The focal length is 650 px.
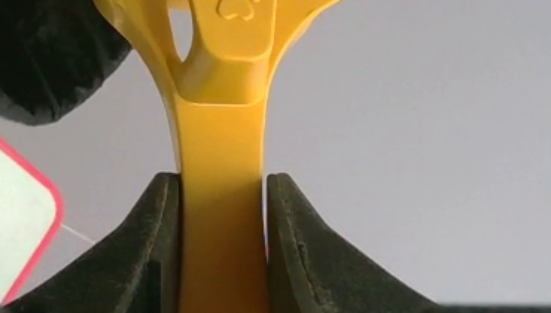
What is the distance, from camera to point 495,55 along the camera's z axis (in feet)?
1.336

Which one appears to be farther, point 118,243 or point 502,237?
point 502,237

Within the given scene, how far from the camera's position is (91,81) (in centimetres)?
23.2

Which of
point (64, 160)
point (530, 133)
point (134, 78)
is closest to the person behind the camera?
point (530, 133)

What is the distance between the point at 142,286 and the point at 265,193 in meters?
0.047

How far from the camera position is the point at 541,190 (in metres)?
0.445

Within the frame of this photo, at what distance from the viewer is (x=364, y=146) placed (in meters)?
0.461

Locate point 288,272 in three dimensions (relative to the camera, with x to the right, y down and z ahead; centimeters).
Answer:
(0.1, 1.5, 8.5)

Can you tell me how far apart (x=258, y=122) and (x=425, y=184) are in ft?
1.137

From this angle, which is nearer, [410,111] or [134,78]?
[410,111]

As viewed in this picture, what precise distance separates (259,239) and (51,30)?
168mm

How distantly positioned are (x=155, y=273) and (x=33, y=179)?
0.403 m

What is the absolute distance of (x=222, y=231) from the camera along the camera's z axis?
0.317 feet

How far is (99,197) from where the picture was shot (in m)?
0.586

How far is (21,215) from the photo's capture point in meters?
0.445

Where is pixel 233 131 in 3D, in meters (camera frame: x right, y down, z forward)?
(-0.009, -0.005, 0.133)

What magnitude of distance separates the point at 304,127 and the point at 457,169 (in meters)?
0.108

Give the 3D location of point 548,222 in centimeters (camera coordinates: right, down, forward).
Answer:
(18.3, 4.4, 45.5)

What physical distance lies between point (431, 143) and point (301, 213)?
35.8 centimetres

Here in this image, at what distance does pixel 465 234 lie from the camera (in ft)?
1.557

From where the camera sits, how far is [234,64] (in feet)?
0.410

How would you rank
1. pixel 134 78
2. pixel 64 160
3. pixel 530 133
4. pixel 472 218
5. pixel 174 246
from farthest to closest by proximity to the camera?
pixel 64 160 → pixel 134 78 → pixel 472 218 → pixel 530 133 → pixel 174 246
